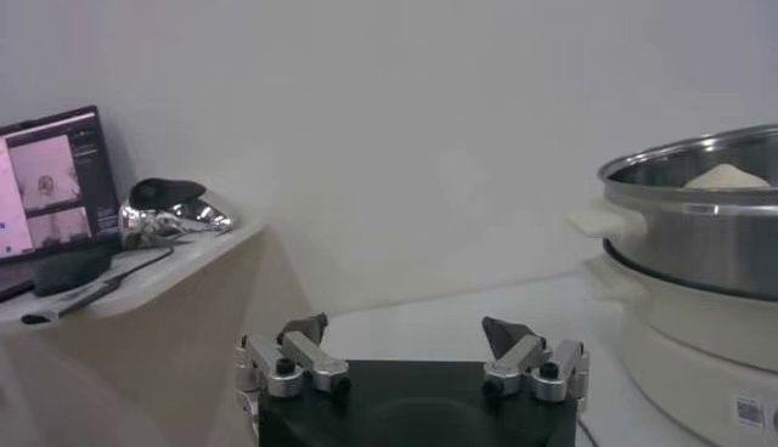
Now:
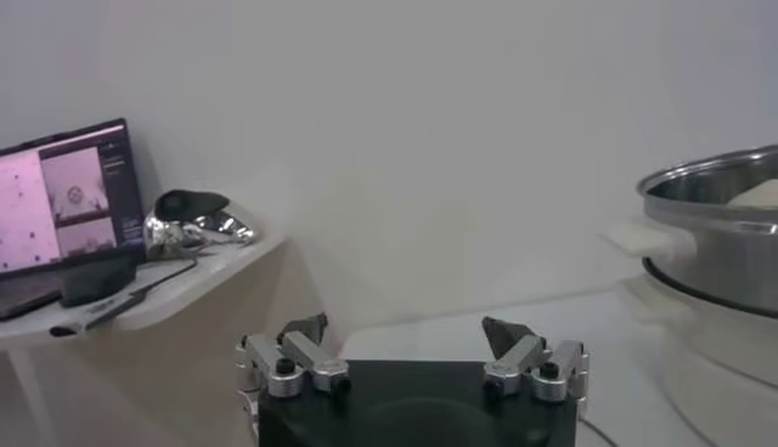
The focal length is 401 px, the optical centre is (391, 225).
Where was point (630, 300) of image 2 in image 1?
[590, 280]
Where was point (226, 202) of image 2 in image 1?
[203, 190]
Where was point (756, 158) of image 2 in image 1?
[709, 144]
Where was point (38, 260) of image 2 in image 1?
[9, 251]
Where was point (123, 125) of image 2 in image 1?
[94, 113]
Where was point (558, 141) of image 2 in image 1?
[530, 128]
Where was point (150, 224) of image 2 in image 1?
[125, 213]
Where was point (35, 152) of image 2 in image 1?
[3, 140]
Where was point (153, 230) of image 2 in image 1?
[129, 219]
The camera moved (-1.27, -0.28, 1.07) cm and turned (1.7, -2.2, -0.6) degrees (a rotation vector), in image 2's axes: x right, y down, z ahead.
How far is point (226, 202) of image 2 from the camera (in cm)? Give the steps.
Match in image 1: (203, 190)
Lens distortion: small
With the camera's turn undone = (203, 190) rotated by (-1.7, 2.2, 0.6) degrees = (222, 201)
Disparity in x = 222 - 226 = -4 px, too small to triangulate
Estimated depth ≈ 65.8 cm
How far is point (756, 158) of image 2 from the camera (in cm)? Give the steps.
Match in image 1: (709, 144)
Lens distortion: small
With the camera's turn undone = (709, 144) rotated by (-1.7, 2.2, 0.6) degrees = (734, 157)
Disparity in x = 734 - 756 = -22 px
Pixels from centre = 734 - 391 = 343 px
Depth = (focal length * move right - pixels from centre * move ahead) / disparity = (401 * (-1.27) - 343 * 1.07) / (-22) = (-509.27 - 367.01) / (-22) = -876.28 / (-22) = 39.8 cm
